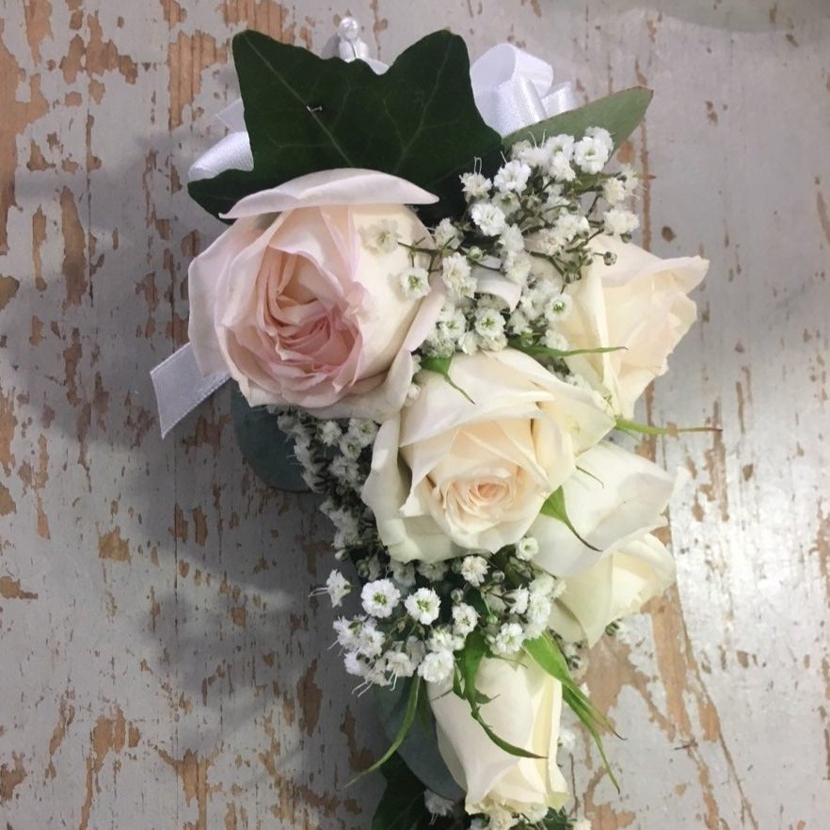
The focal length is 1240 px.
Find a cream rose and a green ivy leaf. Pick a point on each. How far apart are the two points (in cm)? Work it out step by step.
Cream rose: at (314, 294), depth ≈ 22.1 cm
Green ivy leaf: at (353, 119), depth ≈ 22.8 cm
Offset across the image ≈ 3.4 cm
Depth offset = 22.8 - 22.1 = 0.7 cm
Distance = √(offset across the image² + depth offset²) = √(3.4² + 0.7²) = 3.5 cm
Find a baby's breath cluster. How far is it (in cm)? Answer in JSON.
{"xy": [523, 244], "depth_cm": 23.0}
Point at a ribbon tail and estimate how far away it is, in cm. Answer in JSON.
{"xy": [182, 387], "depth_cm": 27.4}
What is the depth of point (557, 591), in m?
0.240
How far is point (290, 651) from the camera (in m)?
0.282
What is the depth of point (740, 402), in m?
0.293
